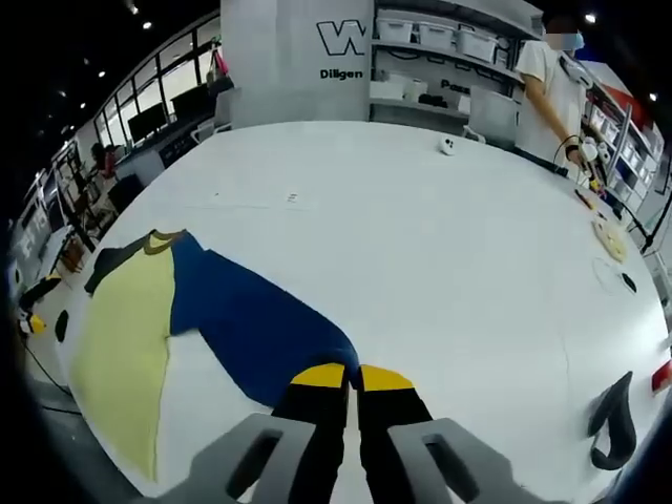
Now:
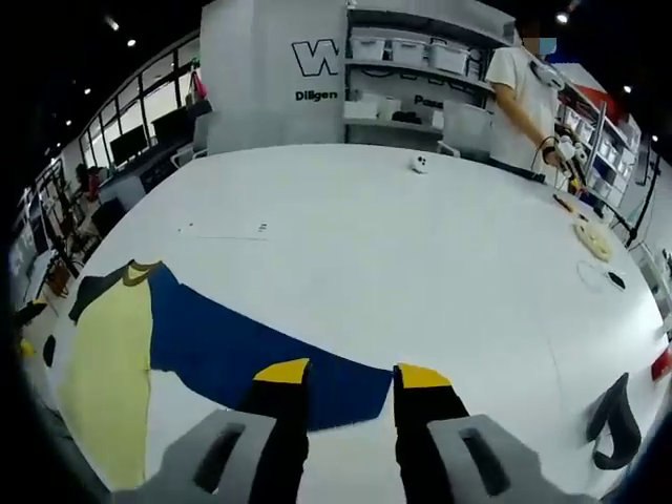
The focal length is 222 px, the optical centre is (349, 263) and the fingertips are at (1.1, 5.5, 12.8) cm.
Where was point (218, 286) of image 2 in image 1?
[246, 250]
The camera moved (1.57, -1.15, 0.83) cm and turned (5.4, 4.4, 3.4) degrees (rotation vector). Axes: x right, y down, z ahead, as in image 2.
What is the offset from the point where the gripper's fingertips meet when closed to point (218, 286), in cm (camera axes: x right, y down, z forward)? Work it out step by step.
In image 1: (246, 250)
Lens distortion: too large to triangulate
Estimated depth ≈ 29.3 cm
Right of the camera ≈ -19.8 cm
Down from the camera ≈ 3.5 cm
From the fingertips = (right, down, depth) - fingertips = (-19.8, 3.5, 29.3) - (1.1, 5.5, 12.8) = (-20.9, -2.0, 16.5) cm
Between the fingers? no
